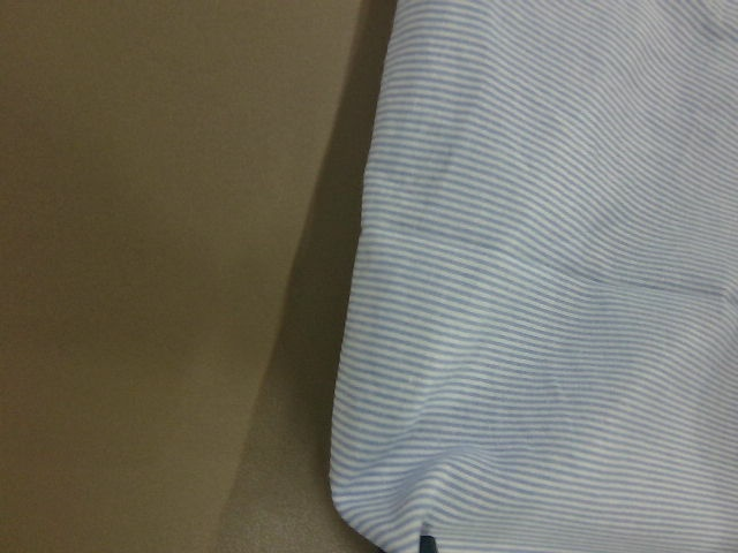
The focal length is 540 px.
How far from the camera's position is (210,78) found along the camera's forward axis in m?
0.165

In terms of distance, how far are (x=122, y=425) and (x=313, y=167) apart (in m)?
0.100

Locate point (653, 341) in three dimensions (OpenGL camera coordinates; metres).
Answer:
(0.111, -0.024, -0.209)

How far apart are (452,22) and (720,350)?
0.176m

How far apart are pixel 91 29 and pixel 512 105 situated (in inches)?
5.10

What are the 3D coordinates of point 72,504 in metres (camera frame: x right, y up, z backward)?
(-0.089, -0.067, -0.160)

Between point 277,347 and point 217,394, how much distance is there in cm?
2.4

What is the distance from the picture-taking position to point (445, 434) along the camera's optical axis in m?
0.170

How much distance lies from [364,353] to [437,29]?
0.330ft

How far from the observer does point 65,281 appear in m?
0.155

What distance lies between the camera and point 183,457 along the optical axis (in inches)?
6.67

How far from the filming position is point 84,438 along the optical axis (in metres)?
0.160

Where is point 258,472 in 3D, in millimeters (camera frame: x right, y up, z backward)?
(-37, -64, -177)

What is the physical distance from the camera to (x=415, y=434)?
0.163 m

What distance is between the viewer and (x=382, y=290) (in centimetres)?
15.7

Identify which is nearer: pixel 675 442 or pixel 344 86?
pixel 344 86

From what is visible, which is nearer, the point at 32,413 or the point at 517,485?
the point at 32,413

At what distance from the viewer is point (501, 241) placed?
173 millimetres

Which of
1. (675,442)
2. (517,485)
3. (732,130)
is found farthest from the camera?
(732,130)

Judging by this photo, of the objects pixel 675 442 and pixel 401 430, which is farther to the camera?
pixel 675 442

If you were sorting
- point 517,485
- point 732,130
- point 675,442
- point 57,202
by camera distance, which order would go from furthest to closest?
point 732,130 > point 675,442 > point 517,485 > point 57,202

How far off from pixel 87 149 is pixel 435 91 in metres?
0.104

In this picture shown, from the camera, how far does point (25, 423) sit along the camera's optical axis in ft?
0.506
